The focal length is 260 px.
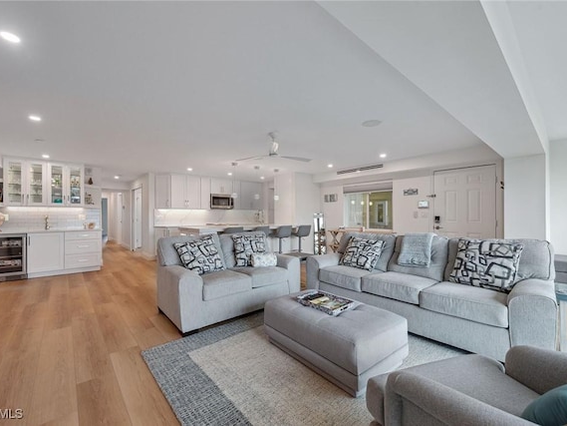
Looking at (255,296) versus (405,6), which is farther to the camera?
(255,296)

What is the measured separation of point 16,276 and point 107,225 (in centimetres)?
740

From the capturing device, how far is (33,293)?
12.4ft

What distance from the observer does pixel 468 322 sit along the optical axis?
2.19 meters

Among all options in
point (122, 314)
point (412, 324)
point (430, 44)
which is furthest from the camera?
point (122, 314)

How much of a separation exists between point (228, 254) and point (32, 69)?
2.56 m

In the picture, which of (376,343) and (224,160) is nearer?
(376,343)

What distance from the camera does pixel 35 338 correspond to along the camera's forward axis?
7.87 ft

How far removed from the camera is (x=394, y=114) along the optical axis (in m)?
3.13

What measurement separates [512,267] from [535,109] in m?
1.76

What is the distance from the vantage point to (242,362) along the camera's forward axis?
2.07 metres

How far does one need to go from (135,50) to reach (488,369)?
9.26 feet

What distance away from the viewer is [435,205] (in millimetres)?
5470

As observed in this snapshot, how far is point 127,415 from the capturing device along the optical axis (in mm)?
1512

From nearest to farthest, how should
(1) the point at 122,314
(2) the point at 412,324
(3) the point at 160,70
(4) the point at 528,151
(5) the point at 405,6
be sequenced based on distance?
(5) the point at 405,6, (3) the point at 160,70, (2) the point at 412,324, (1) the point at 122,314, (4) the point at 528,151

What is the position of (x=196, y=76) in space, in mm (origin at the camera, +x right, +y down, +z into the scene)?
(-747, -1165, 2182)

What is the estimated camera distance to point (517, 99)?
2.15 m

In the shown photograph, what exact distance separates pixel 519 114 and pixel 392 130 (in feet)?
4.72

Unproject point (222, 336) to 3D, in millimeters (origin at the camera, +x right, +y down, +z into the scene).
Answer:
(-602, 1205, 2505)

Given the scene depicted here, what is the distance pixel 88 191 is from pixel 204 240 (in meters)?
4.61

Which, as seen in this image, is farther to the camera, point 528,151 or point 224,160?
point 224,160

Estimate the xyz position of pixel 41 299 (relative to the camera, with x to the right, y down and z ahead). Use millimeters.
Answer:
(-3424, 1222, 3509)

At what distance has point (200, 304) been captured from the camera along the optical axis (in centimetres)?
257
